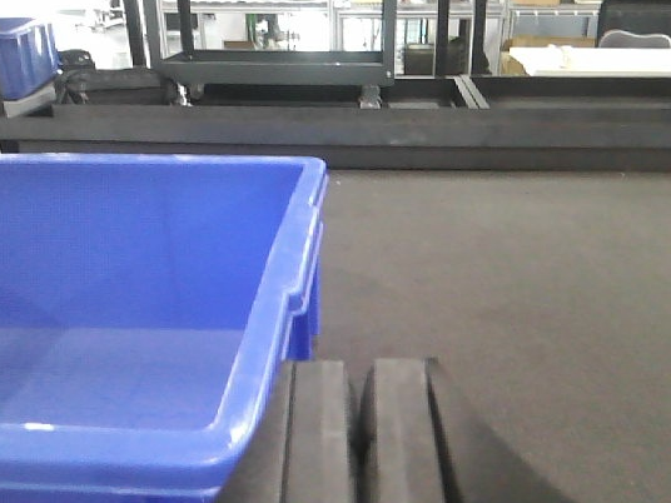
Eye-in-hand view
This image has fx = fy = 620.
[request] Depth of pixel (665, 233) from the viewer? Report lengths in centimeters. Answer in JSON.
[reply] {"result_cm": 80}
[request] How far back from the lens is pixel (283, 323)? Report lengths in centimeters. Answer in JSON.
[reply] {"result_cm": 30}
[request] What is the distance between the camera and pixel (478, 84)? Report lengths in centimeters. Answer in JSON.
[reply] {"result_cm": 188}
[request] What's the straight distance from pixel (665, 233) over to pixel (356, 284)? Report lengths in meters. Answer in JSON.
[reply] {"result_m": 0.42}
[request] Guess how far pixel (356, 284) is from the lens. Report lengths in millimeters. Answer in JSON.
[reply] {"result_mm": 687}
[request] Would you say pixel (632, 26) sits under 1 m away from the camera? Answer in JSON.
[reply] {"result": false}
